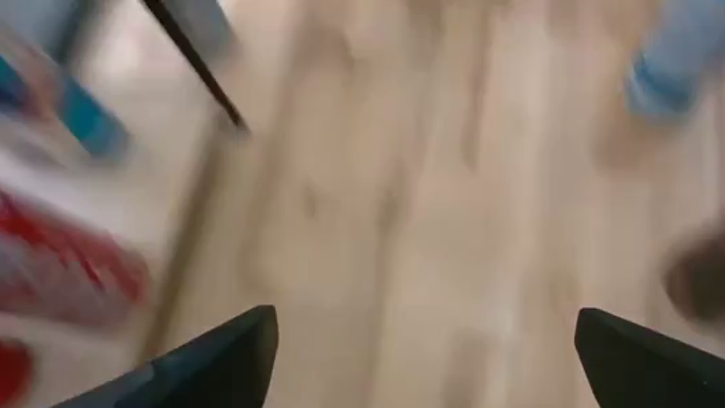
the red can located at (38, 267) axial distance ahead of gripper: 10.1 centimeters
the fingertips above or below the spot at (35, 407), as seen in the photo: above
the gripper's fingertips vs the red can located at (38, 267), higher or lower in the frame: lower
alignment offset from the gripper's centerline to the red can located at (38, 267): 18.3 centimeters left, 2.6 centimeters down
